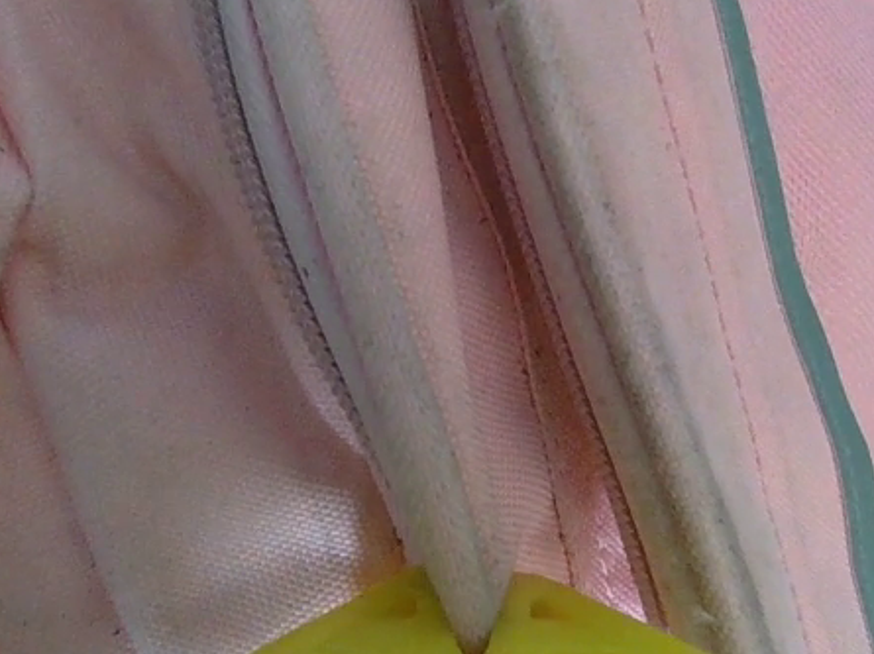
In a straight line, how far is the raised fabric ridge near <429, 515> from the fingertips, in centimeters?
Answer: 2.4 cm.
